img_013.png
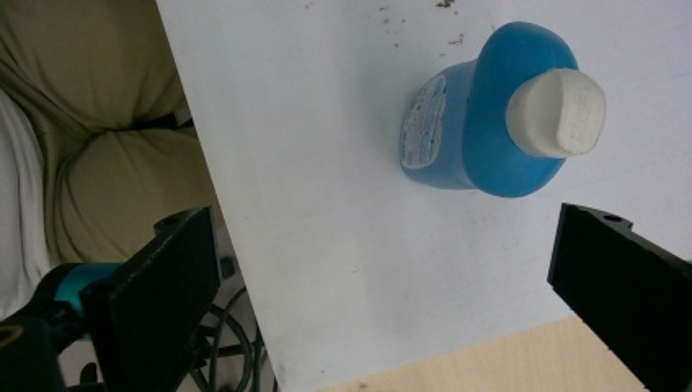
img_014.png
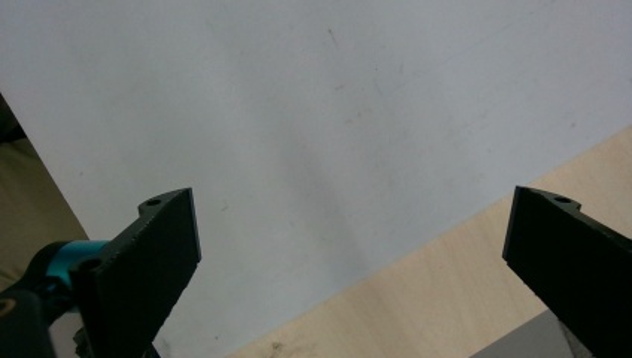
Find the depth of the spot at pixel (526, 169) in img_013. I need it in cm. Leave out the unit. 15.4
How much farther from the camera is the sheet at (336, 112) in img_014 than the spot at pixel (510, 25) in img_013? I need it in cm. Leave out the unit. 9.4
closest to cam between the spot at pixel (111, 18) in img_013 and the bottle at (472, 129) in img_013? bottle at (472, 129) in img_013
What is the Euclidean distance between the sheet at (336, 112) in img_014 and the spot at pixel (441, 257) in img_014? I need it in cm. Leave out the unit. 15.6
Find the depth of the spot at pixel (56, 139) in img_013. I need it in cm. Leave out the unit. 40.2
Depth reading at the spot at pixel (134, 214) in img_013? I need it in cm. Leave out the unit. 41.1
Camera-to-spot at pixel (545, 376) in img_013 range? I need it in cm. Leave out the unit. 36.6
